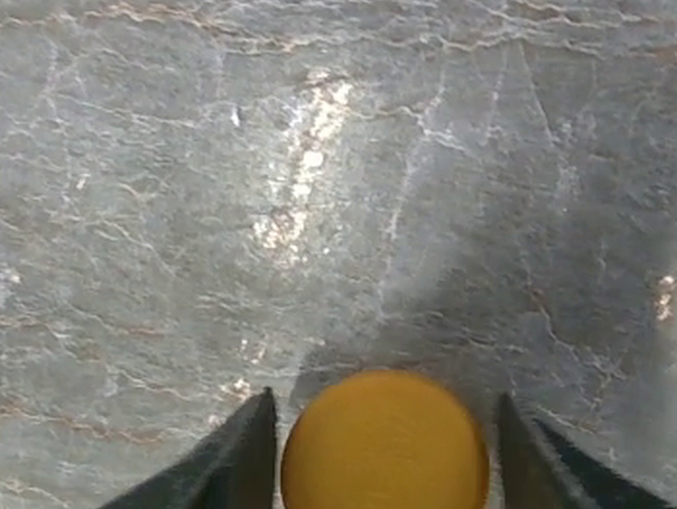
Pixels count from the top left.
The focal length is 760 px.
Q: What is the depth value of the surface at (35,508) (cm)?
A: 18.1 cm
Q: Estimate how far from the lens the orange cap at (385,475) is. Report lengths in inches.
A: 5.3 in
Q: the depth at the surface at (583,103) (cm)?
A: 13.7 cm
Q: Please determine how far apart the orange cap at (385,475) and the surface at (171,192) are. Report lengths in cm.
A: 7.2 cm
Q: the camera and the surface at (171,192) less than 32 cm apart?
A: Yes
